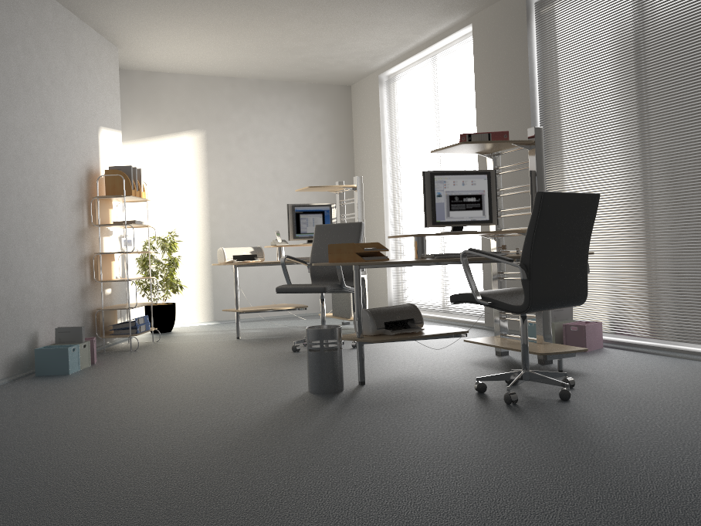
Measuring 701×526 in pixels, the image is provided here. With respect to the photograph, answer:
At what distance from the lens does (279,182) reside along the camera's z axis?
8623mm

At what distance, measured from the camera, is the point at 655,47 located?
15.2 feet

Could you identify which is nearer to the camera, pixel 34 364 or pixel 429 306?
pixel 34 364

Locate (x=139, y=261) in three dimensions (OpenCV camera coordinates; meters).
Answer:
(-2.26, -0.02, 7.38)

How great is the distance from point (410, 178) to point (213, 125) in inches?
96.9

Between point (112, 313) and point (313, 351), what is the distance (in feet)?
10.4

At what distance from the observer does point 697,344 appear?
176 inches

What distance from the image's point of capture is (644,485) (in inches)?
87.0

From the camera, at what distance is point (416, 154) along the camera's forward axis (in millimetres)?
7919

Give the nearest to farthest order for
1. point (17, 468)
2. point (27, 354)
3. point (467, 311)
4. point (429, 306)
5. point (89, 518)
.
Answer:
point (89, 518) < point (17, 468) < point (27, 354) < point (467, 311) < point (429, 306)

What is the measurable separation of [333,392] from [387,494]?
1657 millimetres

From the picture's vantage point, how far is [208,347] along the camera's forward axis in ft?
20.2

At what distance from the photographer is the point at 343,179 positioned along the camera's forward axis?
899cm

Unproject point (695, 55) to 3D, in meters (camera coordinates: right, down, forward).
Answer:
(2.24, -1.35, 4.36)

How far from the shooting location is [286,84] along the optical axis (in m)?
8.67

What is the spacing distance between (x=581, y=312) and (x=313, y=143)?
454cm

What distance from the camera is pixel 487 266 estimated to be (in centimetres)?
644

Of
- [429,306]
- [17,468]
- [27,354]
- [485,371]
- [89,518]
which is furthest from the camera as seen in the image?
[429,306]

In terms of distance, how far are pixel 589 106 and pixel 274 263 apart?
10.4 ft

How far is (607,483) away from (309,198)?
6.86 meters

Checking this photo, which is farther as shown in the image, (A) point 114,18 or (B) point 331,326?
(A) point 114,18

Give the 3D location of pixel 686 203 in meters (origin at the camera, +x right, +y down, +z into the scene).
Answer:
(2.23, -0.39, 4.49)

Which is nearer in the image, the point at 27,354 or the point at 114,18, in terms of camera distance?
the point at 27,354
